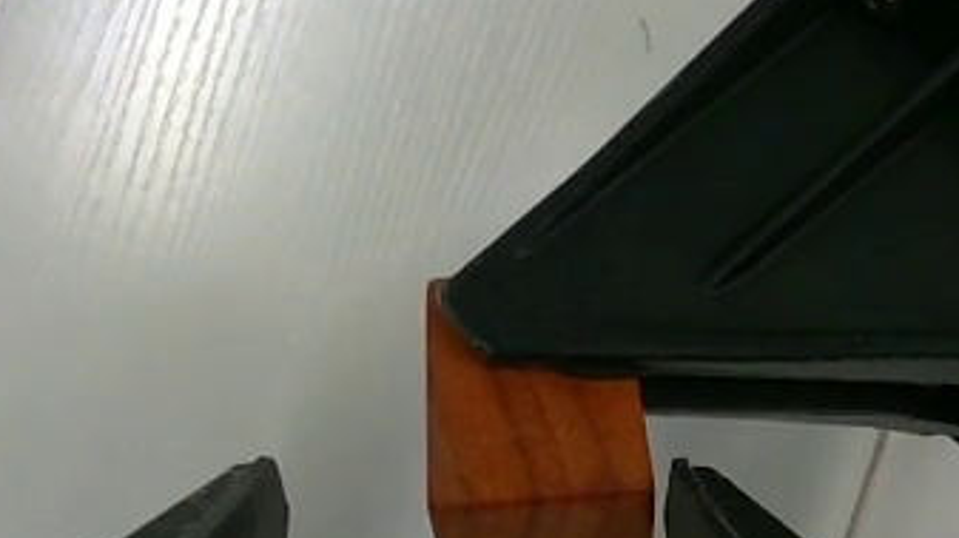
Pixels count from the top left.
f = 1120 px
- pointing line of jaws within 2 centimeters of the reddish-orange notched block @ (539, 456)
[a] Yes [b] No
- a
- The reddish-orange notched block @ (539, 456) is how far from the camera?
[a] 33 centimeters [b] 49 centimeters [c] 15 centimeters [d] 22 centimeters
- c
